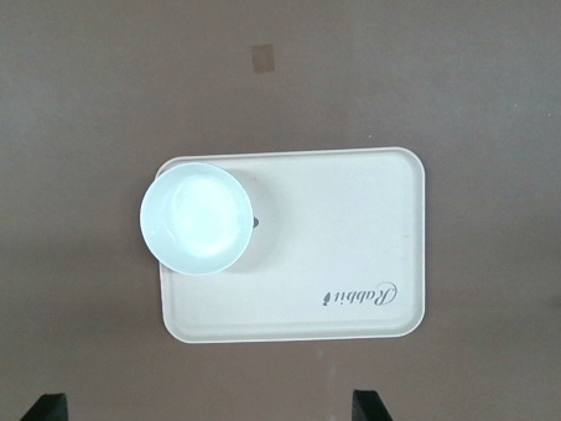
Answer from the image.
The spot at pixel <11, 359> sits 0.557 m from the camera.
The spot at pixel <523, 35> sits 0.544 m from the camera.
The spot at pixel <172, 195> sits 0.522 m from the camera.
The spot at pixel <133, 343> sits 0.561 m from the camera.
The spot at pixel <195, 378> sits 0.568 m from the camera.
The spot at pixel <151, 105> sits 0.535 m from the camera.
